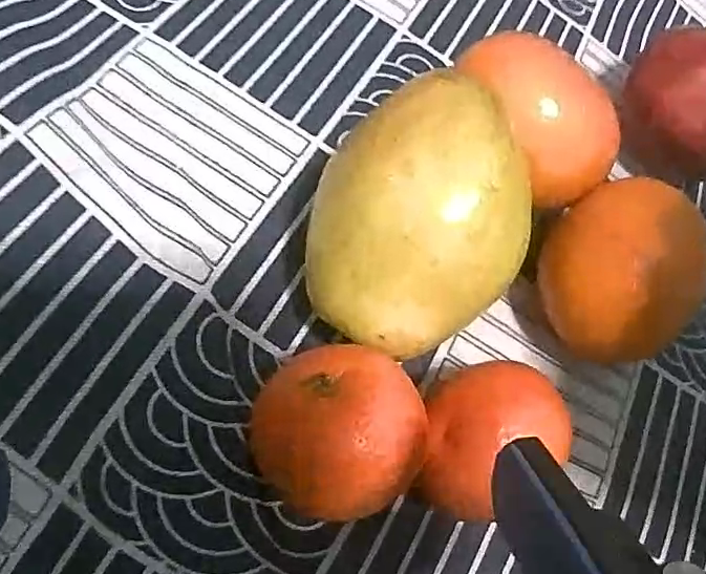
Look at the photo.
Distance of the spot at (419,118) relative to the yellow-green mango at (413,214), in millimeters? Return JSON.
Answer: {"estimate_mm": 26}
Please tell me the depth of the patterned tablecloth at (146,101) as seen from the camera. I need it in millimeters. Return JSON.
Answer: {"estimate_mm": 200}
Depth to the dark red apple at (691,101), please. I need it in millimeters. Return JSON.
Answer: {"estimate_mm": 224}
